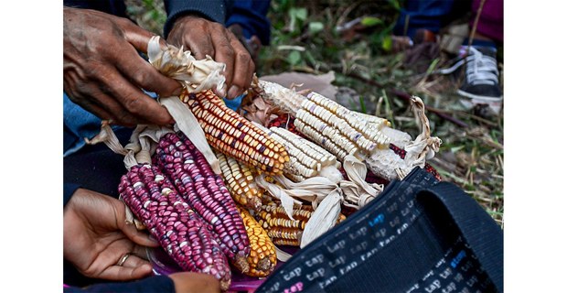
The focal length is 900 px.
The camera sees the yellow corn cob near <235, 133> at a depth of 881 millimeters.
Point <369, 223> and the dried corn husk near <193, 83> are 232 millimeters apart.
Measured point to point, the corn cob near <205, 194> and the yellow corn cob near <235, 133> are 69 millimeters apart.
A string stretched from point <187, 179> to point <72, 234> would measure 130 millimeters.
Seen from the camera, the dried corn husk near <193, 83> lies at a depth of 875 millimeters.
